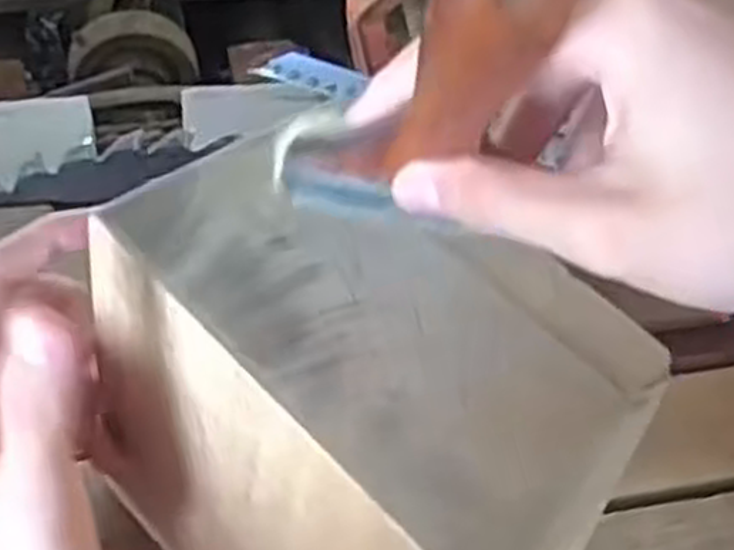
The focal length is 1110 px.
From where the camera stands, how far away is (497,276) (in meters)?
0.33

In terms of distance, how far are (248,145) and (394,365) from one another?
0.314 feet

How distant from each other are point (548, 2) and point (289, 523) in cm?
17.3

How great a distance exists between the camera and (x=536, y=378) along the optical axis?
0.32 m

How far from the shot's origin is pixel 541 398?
0.32 meters

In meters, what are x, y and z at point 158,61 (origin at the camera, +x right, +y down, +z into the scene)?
(-0.143, -0.147, 0.767)

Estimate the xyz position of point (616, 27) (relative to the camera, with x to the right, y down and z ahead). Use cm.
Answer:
(5.7, -5.6, 24.9)

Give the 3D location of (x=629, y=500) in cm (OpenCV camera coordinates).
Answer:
(10.5, 9.0, 44.5)

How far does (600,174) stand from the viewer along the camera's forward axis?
0.851 feet

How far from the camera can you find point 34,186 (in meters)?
0.53

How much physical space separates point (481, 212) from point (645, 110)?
5.2 centimetres

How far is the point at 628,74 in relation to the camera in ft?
0.82

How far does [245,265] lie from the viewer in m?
0.32

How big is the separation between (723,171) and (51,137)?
1.323 feet

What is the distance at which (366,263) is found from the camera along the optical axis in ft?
1.08

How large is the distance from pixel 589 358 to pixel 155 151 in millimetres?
275

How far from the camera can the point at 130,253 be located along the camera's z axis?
324 mm
